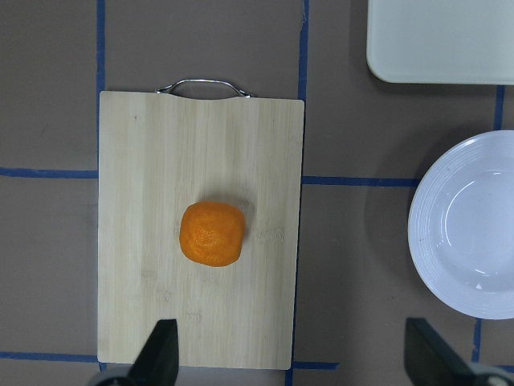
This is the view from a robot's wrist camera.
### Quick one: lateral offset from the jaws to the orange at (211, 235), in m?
left: 0.063 m

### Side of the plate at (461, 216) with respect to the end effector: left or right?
right

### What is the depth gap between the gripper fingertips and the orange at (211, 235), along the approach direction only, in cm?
about 22.4 cm

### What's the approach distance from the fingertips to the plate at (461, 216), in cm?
about 30.0 cm

